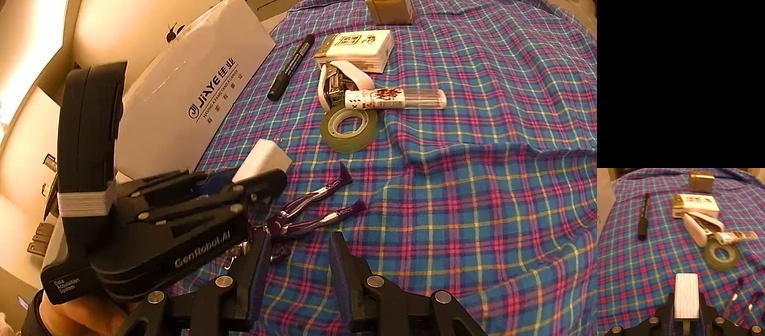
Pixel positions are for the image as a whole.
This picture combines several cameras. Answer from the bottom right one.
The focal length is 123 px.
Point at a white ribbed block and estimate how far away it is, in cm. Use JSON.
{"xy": [686, 297], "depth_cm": 10.2}
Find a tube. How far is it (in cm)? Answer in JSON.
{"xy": [736, 236], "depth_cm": 15.6}
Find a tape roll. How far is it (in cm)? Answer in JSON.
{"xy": [722, 254], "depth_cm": 16.1}
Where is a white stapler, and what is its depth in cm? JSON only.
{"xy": [698, 229], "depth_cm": 14.9}
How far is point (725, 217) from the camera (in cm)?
20.0
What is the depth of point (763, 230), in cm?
19.9
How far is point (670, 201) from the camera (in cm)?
22.2
